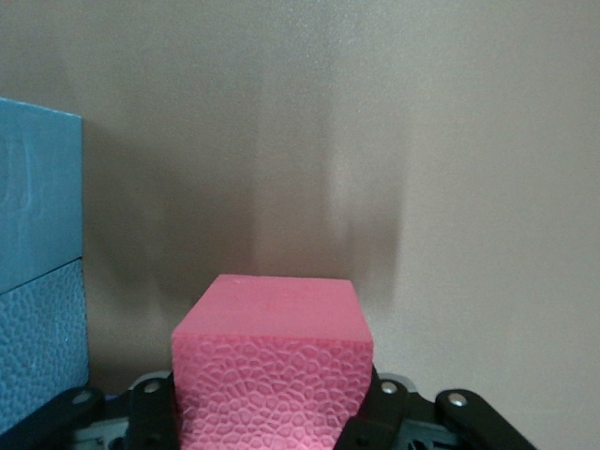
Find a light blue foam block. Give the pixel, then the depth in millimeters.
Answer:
[37, 282], 130 millimeters

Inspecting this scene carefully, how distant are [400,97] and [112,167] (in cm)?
12.5

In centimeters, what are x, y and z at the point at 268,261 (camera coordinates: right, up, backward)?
(-1.5, -1.4, -16.3)

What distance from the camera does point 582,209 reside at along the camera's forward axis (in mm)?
165

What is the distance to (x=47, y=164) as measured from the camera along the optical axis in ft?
0.43

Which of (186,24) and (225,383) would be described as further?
(186,24)

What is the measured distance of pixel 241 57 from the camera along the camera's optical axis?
0.484 ft

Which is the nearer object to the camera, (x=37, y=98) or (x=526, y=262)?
(x=37, y=98)

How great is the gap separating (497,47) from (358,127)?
0.07 m

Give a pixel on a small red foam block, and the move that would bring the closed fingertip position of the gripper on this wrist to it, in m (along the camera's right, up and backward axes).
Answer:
[273,367], offset (0.001, 0.021, 0.056)

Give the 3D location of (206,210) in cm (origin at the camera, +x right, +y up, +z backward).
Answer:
(-4.2, 0.8, -15.7)

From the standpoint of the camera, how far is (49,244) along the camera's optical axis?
0.443 feet

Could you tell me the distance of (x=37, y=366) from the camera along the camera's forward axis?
0.437 feet

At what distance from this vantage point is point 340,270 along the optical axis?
16.5cm

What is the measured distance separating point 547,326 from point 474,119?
0.349 ft

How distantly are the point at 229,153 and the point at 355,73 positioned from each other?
0.06 meters

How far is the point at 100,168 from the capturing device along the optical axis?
15.3cm

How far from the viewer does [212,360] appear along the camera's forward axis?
10.8cm

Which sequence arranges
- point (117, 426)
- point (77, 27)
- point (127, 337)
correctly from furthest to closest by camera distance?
1. point (127, 337)
2. point (77, 27)
3. point (117, 426)
